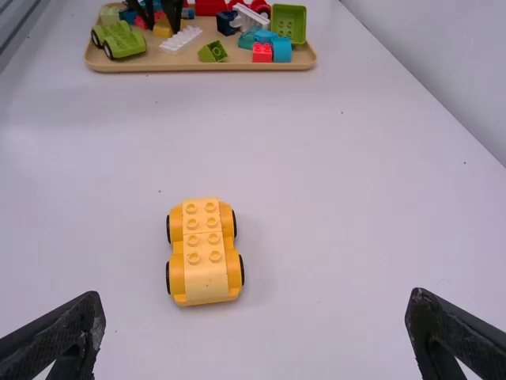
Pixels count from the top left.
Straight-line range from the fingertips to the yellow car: 14 cm.
